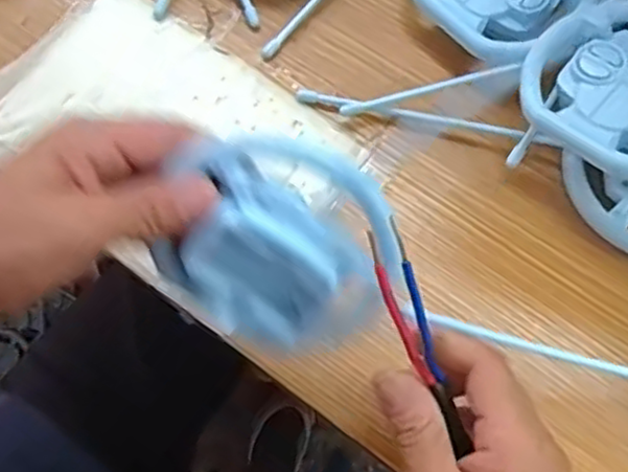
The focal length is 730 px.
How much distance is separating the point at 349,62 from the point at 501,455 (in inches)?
10.05

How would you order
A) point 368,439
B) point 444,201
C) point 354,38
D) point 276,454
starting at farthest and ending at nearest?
point 276,454 > point 354,38 > point 444,201 > point 368,439

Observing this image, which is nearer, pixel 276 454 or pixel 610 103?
pixel 610 103

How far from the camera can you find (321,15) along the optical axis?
1.492 ft

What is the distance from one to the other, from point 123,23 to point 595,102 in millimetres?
268

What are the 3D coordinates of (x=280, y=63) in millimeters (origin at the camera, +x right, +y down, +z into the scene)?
(-20, -102, 434)

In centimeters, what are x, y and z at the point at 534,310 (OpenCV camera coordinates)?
(11.5, 3.9, 39.1)

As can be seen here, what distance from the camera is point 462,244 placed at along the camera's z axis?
0.401 m

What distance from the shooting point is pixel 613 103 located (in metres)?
0.378

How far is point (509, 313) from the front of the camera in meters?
0.388

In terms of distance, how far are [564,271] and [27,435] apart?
0.365 metres

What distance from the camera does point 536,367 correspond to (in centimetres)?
37.8

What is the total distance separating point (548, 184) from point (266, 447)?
29.20 inches

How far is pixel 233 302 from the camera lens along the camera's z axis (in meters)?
0.300

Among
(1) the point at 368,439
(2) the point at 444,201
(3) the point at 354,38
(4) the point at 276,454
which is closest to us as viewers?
(1) the point at 368,439

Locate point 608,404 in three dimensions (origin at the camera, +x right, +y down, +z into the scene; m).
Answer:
(0.148, 0.084, 0.378)

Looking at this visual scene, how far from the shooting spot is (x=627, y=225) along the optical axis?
395 mm

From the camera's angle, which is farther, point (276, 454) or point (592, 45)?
point (276, 454)

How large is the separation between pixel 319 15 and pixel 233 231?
0.729 ft

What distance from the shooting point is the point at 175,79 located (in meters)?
0.420

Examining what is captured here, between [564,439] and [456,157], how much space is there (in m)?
0.158

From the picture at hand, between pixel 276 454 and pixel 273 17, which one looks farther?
pixel 276 454

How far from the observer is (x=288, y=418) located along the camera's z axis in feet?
3.445
